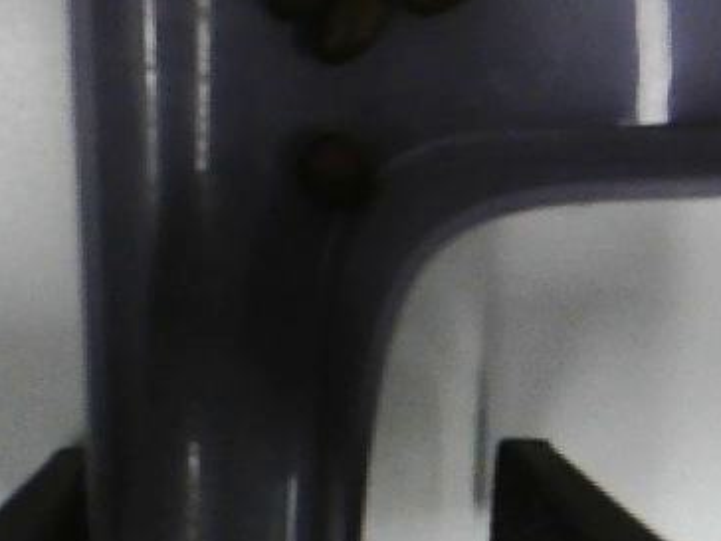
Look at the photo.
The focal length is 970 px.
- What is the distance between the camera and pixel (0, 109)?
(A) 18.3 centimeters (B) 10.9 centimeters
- B
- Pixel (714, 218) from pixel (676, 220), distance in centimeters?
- 0.5 centimeters.
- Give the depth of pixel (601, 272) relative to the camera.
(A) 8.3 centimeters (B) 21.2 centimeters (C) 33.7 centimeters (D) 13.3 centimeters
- D
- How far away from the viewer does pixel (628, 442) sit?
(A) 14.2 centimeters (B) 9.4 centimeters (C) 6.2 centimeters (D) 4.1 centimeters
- A
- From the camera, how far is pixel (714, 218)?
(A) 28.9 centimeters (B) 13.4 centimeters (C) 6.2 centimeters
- B
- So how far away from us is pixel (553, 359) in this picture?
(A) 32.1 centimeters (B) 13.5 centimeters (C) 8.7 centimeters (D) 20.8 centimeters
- B
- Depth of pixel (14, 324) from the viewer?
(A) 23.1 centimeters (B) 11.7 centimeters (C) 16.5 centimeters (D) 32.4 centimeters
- B
